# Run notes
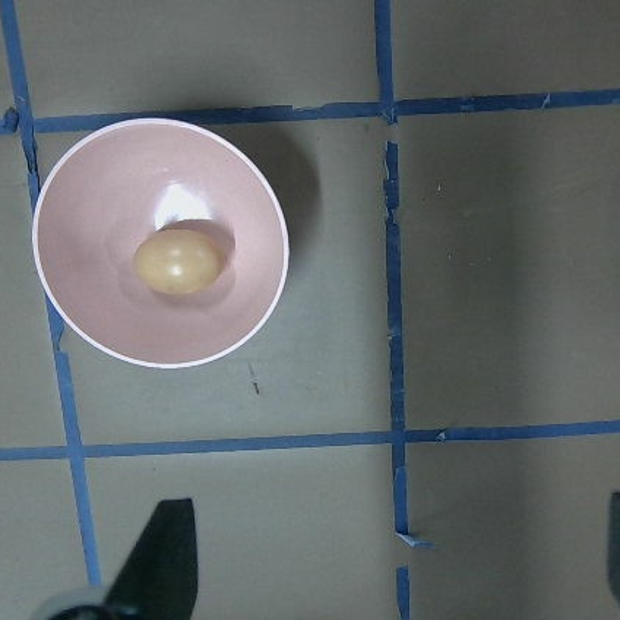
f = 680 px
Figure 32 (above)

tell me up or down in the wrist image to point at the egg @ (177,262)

Up

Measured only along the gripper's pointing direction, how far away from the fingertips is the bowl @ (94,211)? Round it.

0.28 metres

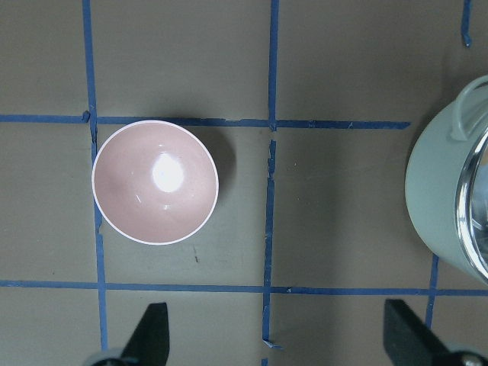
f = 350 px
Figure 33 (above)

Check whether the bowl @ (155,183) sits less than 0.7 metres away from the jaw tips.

Yep

